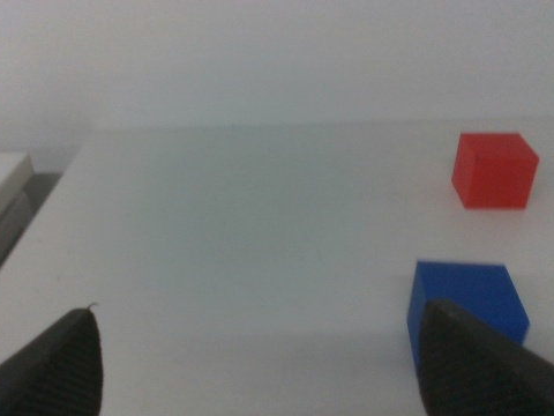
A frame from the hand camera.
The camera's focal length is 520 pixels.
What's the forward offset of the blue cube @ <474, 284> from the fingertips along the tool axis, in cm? 16.7 centimetres
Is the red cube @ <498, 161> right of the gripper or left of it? Right
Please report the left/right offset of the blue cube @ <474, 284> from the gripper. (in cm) Right 13.1 centimetres
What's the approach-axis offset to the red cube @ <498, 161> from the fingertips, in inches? 12.6 inches
